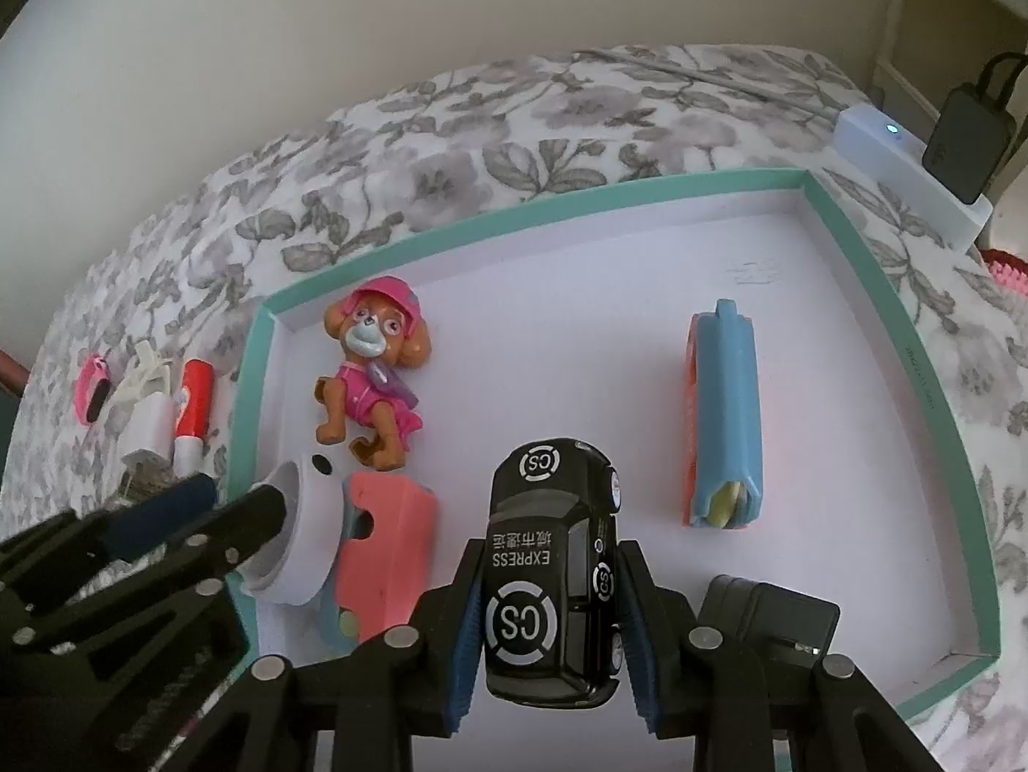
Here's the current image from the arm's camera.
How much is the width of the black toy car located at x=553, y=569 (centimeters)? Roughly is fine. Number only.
3
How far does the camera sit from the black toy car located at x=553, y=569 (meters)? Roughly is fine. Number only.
0.10
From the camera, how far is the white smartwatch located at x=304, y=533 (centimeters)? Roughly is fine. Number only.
14
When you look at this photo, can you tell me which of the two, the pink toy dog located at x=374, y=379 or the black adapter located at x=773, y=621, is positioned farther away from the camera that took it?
pink toy dog
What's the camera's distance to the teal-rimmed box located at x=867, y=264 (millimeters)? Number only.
149
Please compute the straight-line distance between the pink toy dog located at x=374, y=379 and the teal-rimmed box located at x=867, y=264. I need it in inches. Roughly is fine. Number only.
8
